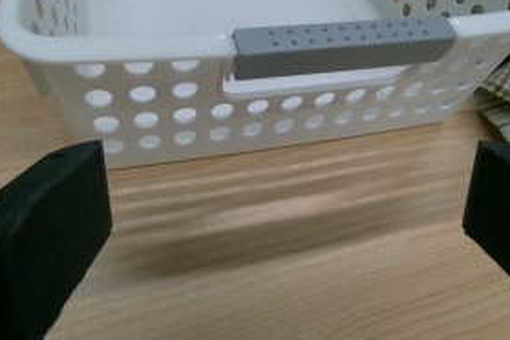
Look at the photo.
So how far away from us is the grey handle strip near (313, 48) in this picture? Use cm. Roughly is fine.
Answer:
12
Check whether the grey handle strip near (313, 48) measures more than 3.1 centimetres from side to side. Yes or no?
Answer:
no
